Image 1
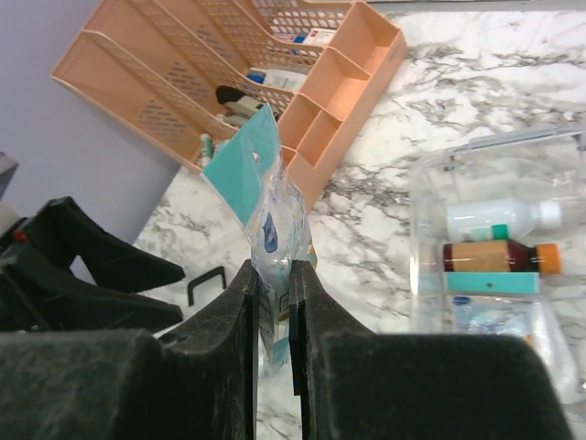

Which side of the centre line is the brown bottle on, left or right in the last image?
right
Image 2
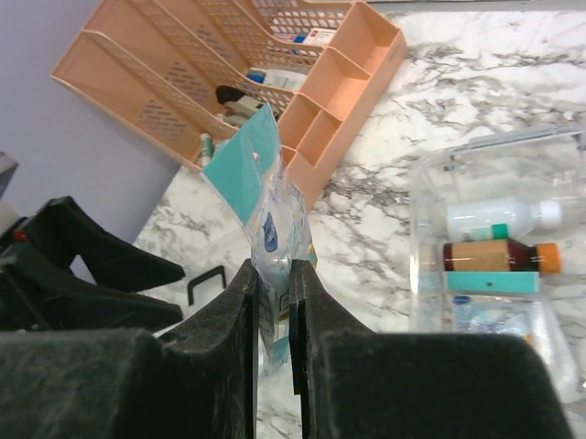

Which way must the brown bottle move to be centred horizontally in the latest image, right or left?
left
